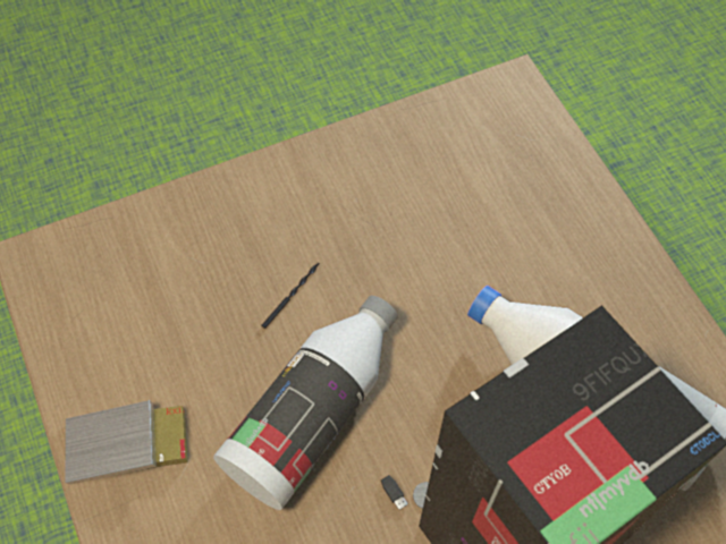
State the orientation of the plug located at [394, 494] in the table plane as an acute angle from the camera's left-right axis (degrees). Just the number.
58
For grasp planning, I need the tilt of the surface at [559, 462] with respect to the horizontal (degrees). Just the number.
0
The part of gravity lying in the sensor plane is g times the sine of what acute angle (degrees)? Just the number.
29
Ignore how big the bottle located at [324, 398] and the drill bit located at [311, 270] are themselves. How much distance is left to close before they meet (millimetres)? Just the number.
51
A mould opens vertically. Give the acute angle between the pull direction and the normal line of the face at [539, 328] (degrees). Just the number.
29
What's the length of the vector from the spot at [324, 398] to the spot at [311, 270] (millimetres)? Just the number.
153
